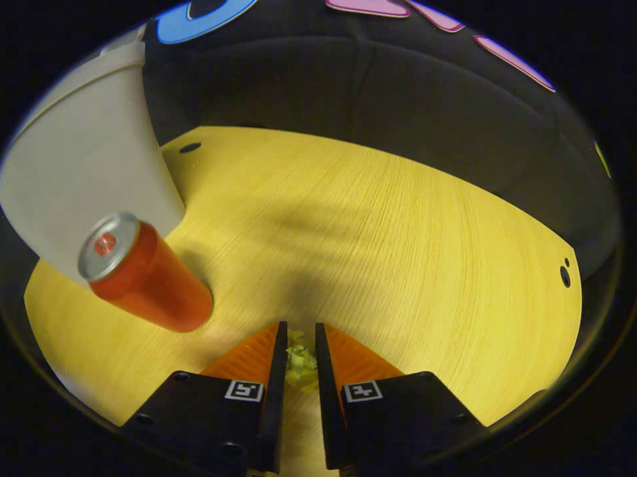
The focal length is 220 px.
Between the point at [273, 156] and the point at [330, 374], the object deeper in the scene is the point at [273, 156].
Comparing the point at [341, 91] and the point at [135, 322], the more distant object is the point at [341, 91].
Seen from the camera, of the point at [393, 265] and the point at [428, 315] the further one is the point at [393, 265].
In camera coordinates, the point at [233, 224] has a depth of 11.0 inches.
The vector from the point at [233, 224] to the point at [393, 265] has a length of 8.8 inches.
